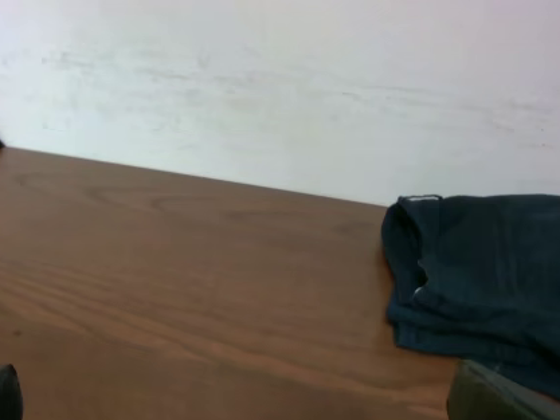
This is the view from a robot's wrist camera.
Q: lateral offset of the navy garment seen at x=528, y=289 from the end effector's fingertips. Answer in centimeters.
27.5 centimeters to the right.
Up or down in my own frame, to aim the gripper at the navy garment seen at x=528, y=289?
Down.
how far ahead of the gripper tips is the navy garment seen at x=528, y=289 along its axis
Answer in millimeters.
278 millimeters.
